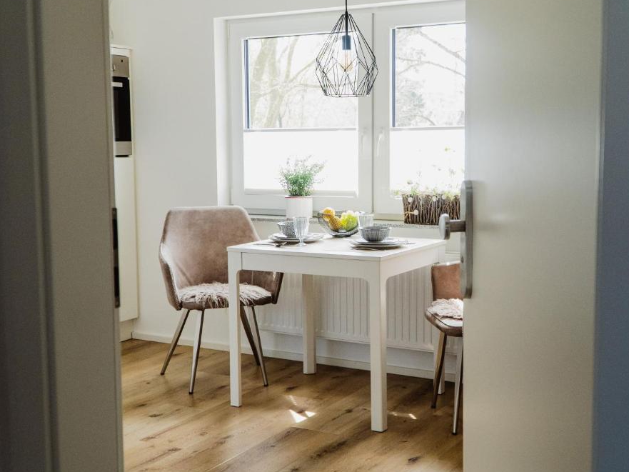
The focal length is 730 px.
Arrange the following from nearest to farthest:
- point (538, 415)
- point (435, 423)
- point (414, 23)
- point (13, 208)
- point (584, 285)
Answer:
1. point (584, 285)
2. point (538, 415)
3. point (13, 208)
4. point (435, 423)
5. point (414, 23)

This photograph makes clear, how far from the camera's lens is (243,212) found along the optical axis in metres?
4.19

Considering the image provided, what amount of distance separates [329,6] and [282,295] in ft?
5.60

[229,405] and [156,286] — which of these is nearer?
[229,405]

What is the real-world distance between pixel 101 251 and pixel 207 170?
3608mm

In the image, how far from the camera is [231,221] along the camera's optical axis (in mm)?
4179

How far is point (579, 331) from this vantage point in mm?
572

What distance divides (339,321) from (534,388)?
348cm

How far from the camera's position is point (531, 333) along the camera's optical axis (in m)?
0.76

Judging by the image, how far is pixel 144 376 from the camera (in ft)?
13.6

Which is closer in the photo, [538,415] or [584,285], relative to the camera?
[584,285]

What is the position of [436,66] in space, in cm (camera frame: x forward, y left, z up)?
(397, -66, 92)

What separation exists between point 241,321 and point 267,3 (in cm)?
188

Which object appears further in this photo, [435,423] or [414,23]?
[414,23]

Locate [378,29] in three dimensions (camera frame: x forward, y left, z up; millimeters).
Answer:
(4082, -355, 1154)

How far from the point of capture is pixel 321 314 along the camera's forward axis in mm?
4279

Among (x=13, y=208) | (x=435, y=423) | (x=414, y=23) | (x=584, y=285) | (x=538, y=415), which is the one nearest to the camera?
(x=584, y=285)

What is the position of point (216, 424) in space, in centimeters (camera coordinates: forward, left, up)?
(334, 44, -86)

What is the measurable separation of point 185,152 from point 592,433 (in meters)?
4.28

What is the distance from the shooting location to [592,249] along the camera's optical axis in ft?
1.75

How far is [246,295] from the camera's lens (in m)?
3.82

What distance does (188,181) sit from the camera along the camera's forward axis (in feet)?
15.3

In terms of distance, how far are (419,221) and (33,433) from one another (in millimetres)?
3022
